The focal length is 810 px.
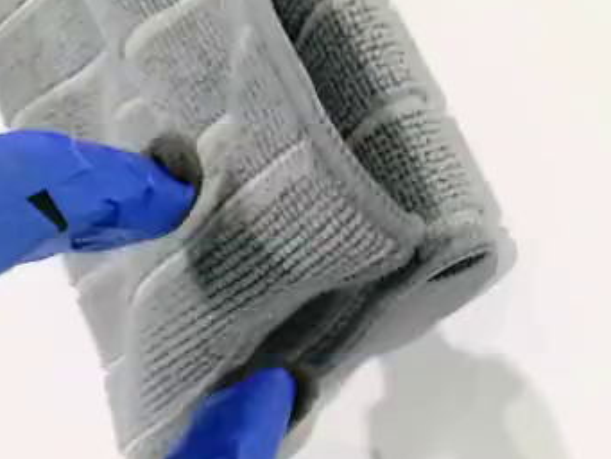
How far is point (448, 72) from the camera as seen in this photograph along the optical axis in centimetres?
17.0

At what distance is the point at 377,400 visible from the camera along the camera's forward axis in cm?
18.8

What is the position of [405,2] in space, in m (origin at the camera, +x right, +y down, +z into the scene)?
(0.021, -0.047, 0.174)

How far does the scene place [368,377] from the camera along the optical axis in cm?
18.9

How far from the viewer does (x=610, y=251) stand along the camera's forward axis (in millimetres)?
154

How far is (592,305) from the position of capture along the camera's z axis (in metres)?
0.157

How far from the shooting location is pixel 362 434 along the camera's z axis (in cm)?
19.2

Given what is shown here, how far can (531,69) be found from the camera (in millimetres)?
158

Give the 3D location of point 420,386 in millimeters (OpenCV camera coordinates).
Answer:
(26, 36, 181)

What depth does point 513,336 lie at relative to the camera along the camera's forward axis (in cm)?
16.8

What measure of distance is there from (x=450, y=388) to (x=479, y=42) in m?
0.074

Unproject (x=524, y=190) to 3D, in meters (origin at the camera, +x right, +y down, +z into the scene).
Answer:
(0.044, -0.008, 0.163)

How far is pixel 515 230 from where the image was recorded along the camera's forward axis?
165mm
